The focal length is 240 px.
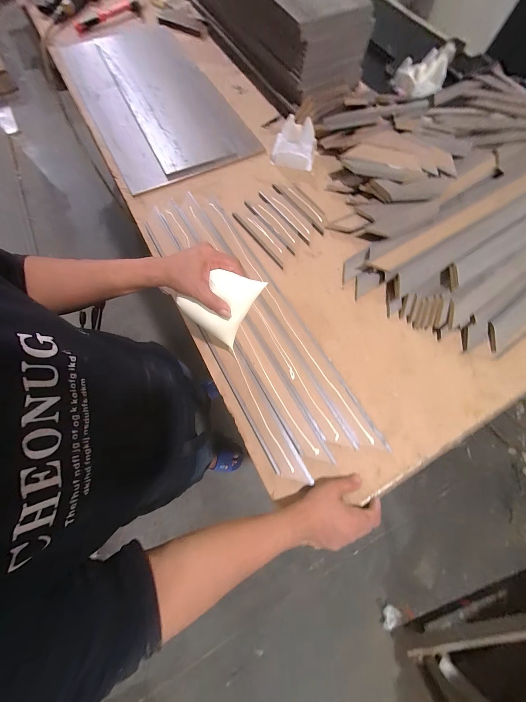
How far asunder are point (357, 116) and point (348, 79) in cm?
18.7

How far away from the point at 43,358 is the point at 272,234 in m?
0.482

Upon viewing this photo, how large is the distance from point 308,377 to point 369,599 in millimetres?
1181

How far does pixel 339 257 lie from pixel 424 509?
1.070 metres

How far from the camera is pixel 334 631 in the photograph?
95.2 cm

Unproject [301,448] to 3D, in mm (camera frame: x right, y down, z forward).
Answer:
(65, 162, 395)

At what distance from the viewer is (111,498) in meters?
0.236

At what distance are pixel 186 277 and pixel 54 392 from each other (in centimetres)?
20.2

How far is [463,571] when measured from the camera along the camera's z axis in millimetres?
1047

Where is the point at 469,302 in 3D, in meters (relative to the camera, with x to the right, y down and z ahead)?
(0.392, -0.091, 0.450)

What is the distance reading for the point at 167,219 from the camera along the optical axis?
55.4 centimetres

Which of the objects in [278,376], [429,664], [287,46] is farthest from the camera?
[429,664]

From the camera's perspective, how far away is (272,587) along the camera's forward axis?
102.2 centimetres

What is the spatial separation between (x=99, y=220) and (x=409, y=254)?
1984mm

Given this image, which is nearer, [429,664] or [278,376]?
[278,376]

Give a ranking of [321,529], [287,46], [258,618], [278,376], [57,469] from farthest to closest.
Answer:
[258,618] > [287,46] > [278,376] > [321,529] > [57,469]

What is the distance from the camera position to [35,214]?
5.208 ft

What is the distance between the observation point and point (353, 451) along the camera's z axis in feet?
1.287

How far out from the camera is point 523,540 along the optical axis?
1.016m

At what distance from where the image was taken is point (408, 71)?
70.4cm

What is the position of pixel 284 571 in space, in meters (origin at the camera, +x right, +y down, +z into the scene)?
(0.095, 0.963, 1.035)

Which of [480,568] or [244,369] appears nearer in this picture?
[244,369]
